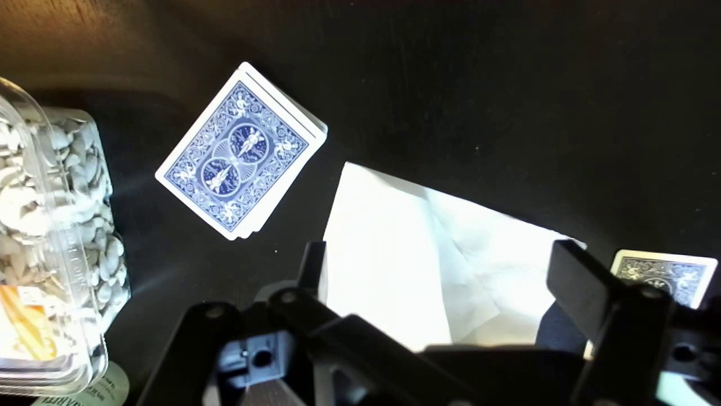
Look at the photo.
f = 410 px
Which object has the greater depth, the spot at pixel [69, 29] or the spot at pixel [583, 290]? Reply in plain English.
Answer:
From the camera's viewpoint, the farther of the spot at pixel [69, 29] and the spot at pixel [583, 290] is the spot at pixel [69, 29].
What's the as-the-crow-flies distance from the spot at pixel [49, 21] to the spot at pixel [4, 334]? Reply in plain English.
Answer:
The spot at pixel [49, 21] and the spot at pixel [4, 334] sit about 185 millimeters from each other.
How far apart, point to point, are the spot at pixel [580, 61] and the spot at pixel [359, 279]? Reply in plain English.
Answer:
Going straight from the spot at pixel [580, 61] to the spot at pixel [359, 279] covers 188 millimeters.
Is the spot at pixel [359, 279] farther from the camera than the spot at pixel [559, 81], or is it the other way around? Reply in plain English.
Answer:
Comparing the spot at pixel [359, 279] with the spot at pixel [559, 81], the object at greater depth is the spot at pixel [359, 279].
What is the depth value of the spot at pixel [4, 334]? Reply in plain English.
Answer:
Relative to the camera, the spot at pixel [4, 334] sits at a depth of 237 millimeters.
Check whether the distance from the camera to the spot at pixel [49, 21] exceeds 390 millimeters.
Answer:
no
